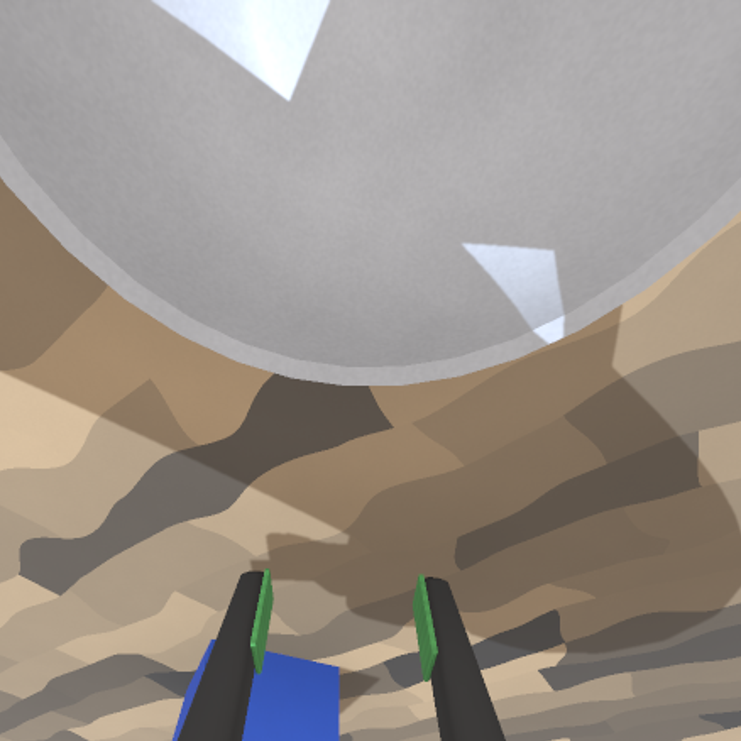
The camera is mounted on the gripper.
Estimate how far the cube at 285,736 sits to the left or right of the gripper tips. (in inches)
left 0.8 inches
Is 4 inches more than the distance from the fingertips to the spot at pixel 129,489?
yes
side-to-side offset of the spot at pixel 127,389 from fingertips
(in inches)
left 2.0 inches
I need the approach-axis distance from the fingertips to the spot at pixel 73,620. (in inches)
around 0.5 inches
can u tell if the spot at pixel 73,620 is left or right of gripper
left
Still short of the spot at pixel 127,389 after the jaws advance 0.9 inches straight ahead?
no
